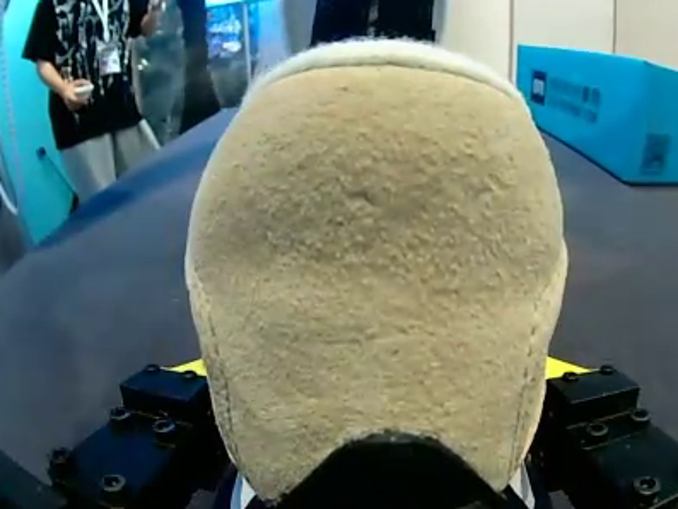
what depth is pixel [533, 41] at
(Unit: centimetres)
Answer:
168.2 cm or so.
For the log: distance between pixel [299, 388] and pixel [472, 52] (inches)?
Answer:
I get 83.9 in.
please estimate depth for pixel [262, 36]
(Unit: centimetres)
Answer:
I'd say 178.2 cm.
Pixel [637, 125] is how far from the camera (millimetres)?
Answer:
It's 264 mm away.
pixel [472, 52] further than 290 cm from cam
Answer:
No.
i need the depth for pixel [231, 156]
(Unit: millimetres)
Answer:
58 mm from the camera.
